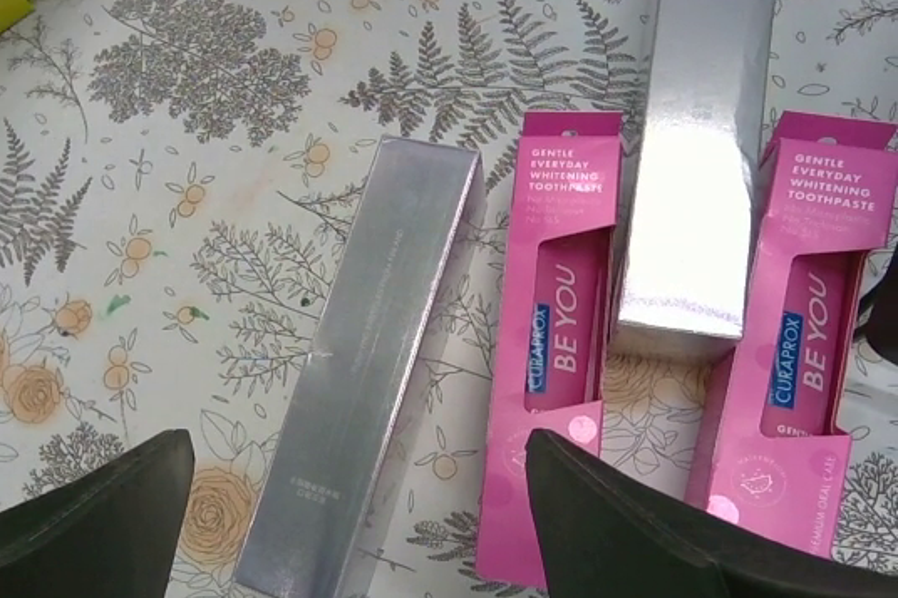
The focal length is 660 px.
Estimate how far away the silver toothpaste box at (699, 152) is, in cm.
20.5
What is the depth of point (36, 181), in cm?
32.8
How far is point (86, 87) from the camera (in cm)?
33.4
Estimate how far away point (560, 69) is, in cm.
27.9
